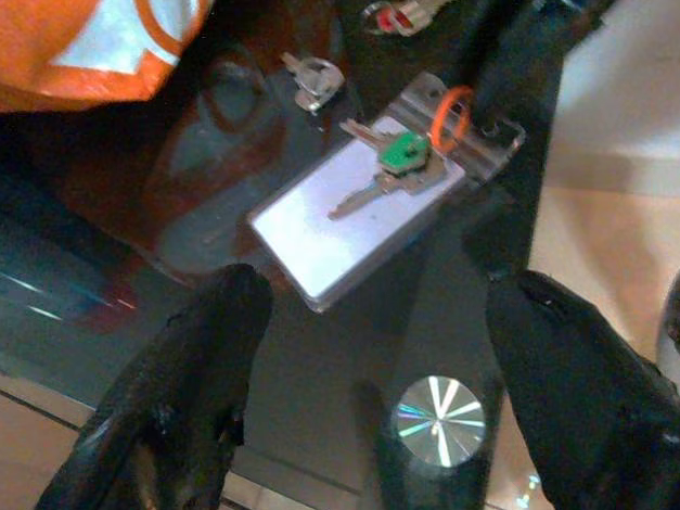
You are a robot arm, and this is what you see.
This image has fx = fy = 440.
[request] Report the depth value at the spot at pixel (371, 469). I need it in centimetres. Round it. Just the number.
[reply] 15
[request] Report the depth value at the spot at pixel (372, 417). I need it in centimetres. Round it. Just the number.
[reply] 16
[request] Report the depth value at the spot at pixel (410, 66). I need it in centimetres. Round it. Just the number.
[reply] 23
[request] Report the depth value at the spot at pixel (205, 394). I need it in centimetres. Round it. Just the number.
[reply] 7
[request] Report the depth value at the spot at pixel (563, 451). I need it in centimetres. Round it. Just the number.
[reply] 7
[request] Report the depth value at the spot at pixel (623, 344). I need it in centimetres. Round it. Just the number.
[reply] 7
